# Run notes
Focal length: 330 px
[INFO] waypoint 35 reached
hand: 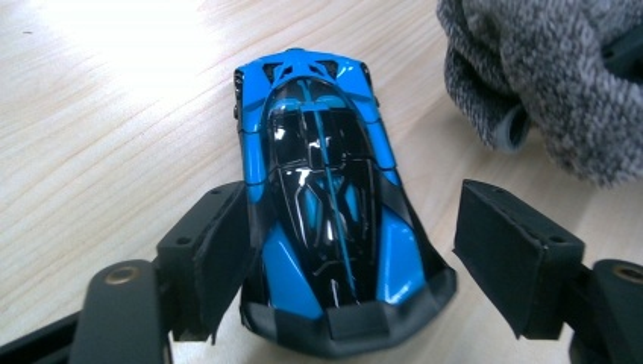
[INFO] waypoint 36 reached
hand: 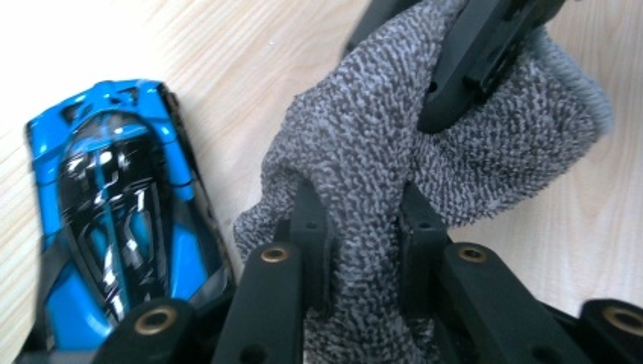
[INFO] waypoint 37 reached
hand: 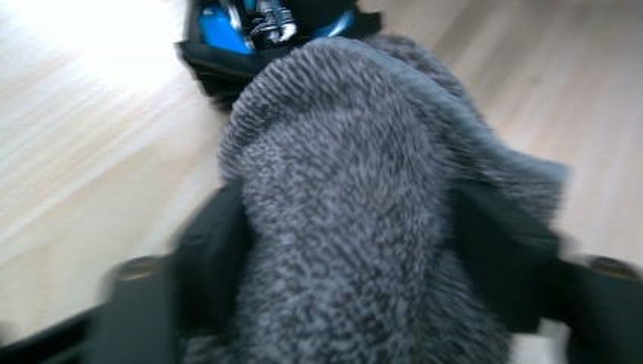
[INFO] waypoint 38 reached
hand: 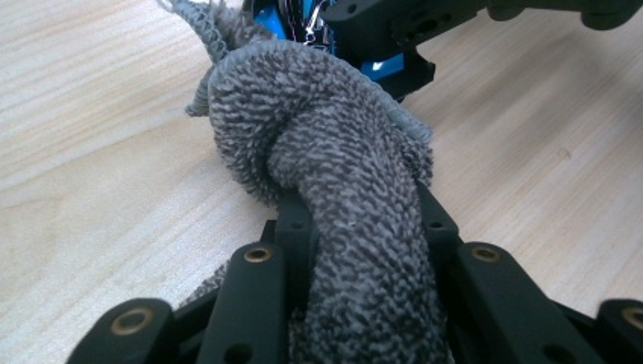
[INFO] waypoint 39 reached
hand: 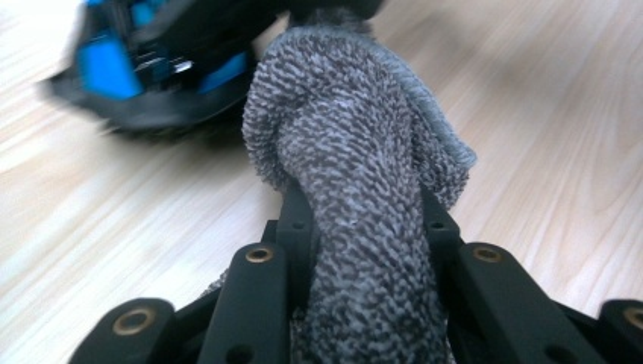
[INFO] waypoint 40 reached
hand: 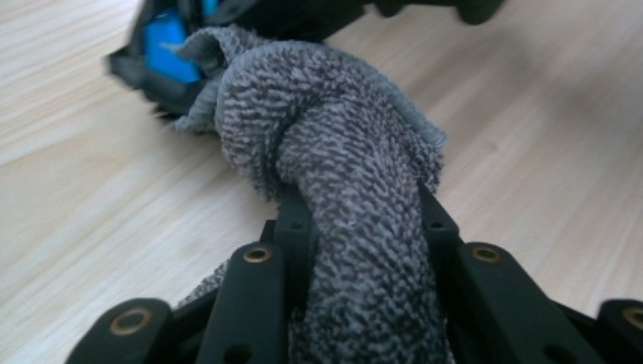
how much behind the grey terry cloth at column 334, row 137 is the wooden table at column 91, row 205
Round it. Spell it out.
four centimetres
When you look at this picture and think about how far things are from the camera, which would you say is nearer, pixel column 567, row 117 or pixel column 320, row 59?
pixel column 320, row 59
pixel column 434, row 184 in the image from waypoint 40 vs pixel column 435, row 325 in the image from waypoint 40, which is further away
pixel column 434, row 184 in the image from waypoint 40
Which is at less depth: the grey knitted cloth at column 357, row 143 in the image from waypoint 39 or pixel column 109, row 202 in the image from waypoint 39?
the grey knitted cloth at column 357, row 143 in the image from waypoint 39
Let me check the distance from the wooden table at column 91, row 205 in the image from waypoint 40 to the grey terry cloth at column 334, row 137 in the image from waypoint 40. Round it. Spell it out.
nine centimetres
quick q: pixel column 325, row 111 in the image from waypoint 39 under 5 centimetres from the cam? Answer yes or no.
no
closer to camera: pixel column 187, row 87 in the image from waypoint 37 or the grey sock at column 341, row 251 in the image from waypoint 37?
the grey sock at column 341, row 251 in the image from waypoint 37
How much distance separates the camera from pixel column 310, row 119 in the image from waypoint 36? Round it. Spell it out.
eight centimetres
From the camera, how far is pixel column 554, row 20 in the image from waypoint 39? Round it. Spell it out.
twenty centimetres
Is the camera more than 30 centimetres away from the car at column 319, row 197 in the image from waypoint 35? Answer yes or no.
no
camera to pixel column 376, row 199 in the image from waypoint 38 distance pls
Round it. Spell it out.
seven centimetres
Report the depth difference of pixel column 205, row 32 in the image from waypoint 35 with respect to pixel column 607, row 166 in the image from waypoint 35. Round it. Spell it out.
eleven centimetres
